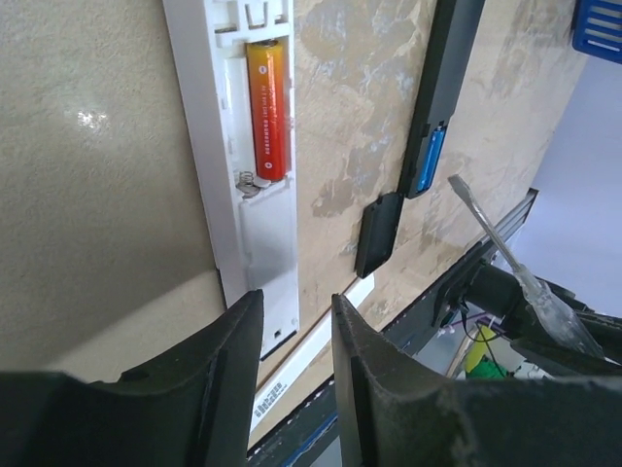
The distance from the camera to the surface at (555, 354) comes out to 16.7 cm.
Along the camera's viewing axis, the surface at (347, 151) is 19.7 cm out.
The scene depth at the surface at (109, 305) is 13.0 cm.
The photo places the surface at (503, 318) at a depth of 50.5 cm.
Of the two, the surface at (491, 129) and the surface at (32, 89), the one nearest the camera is the surface at (32, 89).
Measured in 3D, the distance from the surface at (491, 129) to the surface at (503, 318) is 26.9 cm.
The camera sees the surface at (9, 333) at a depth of 10.9 cm.
